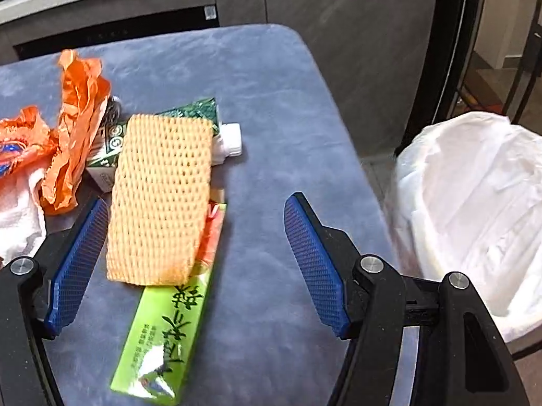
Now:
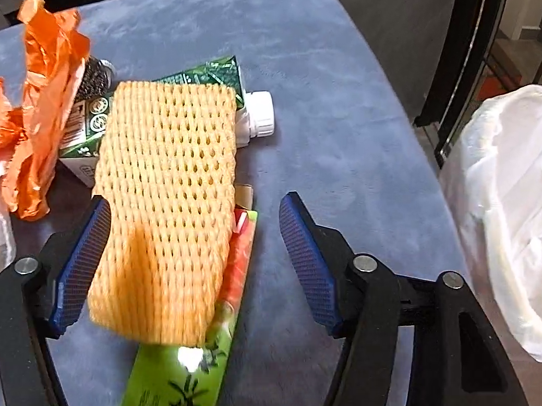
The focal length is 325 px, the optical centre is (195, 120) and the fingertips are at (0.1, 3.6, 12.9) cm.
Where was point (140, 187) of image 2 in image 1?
[146, 187]
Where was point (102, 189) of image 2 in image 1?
[120, 187]
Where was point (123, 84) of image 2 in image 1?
[134, 115]
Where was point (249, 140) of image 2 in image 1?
[224, 158]
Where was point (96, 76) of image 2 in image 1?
[110, 109]
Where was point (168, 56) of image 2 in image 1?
[164, 94]
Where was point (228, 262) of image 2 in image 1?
[204, 236]
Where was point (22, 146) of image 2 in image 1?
[59, 157]
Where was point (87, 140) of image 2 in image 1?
[107, 155]
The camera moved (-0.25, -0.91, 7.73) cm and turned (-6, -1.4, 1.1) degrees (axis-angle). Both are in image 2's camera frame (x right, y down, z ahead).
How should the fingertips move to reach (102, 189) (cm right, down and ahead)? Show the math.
Same point in image 1: (120, 187)
Lens distortion: small
With the camera's turn undone = (120, 187) rotated by (6, 1.4, -1.1) degrees = (130, 153)
Shift in y = 153 - 189 = -36 px
Pixels from centre = 153 - 120 = 33 px
Depth = (focal length * move down - pixels from centre * move ahead) / shift = (325 * (-0.91) - 33 * 7.73) / (-36) = (-295.75 - 255.09) / (-36) = -550.84 / (-36) = 15.3 cm
Right of the camera ≈ -4.6 cm
Down from the camera ≈ 3.4 cm
From the fingertips = (right, down, depth) - fingertips = (-4.6, 3.4, 15.3) - (0.1, 3.6, 12.9) = (-4.7, -0.2, 2.4) cm
Between the fingers? no
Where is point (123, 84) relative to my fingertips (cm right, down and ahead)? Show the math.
Same point in image 1: (134, 115)
Lens distortion: small
With the camera's turn undone = (134, 115) rotated by (6, 1.4, -1.1) degrees = (141, 82)
Shift in x = 141 - 123 = 18 px
Pixels from centre = 141 - 195 = -54 px
Depth = (focal length * move right - pixels from centre * move ahead) / shift = (325 * (-0.25) - (-54) * 7.73) / 18 = (-81.25 - (-417.42)) / 18 = 336.17 / 18 = 18.7 cm
Right of the camera ≈ -4.3 cm
Down from the camera ≈ -2.1 cm
From the fingertips = (right, down, depth) - fingertips = (-4.3, -2.1, 18.7) - (0.1, 3.6, 12.9) = (-4.4, -5.7, 5.8) cm
Between the fingers? no
